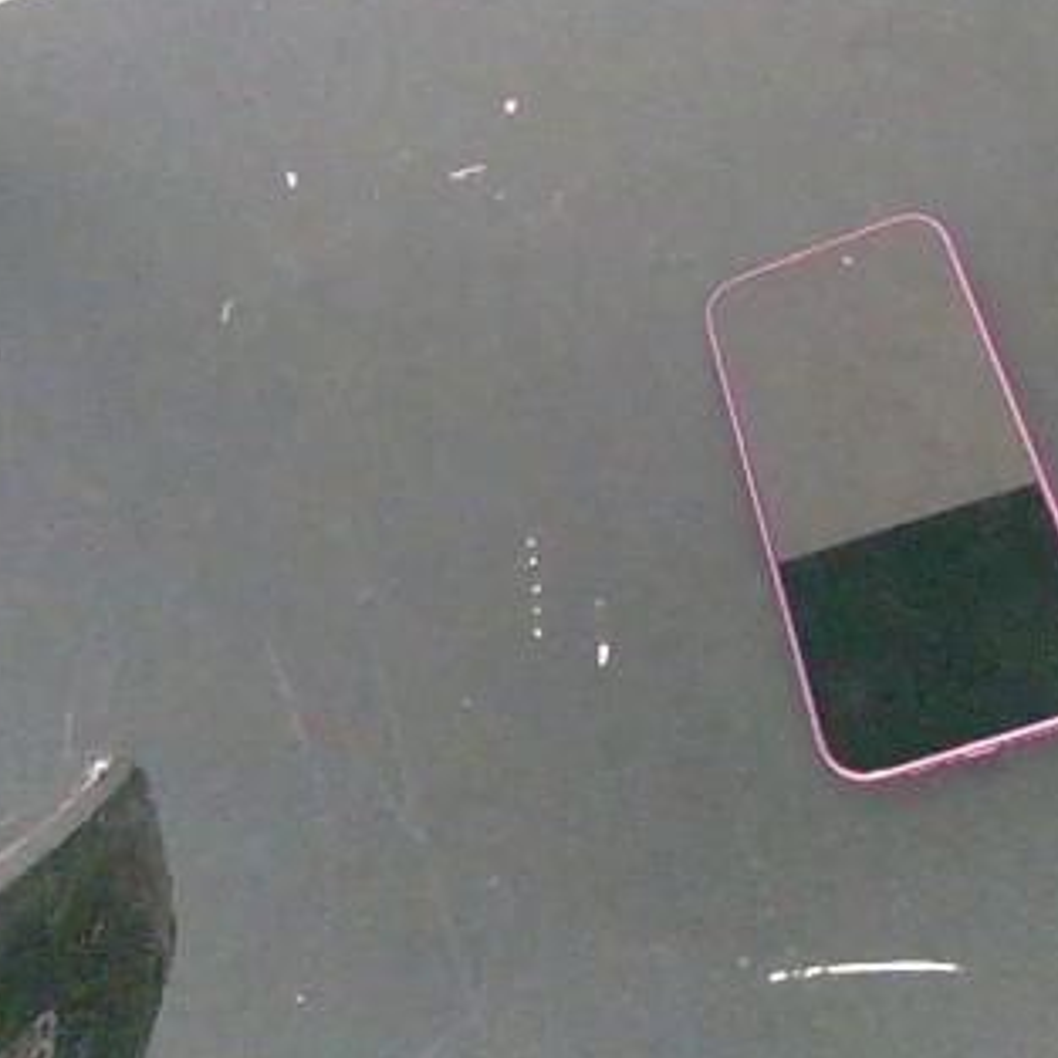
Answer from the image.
Quick check: the phone located at (948, 633) wider than 0.05 metres? Answer in JSON. -> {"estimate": true}
Need depth of the phone located at (948, 633) from the camera. I need it in m. A rough figure will do. Answer in JSON. -> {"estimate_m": 0.32}
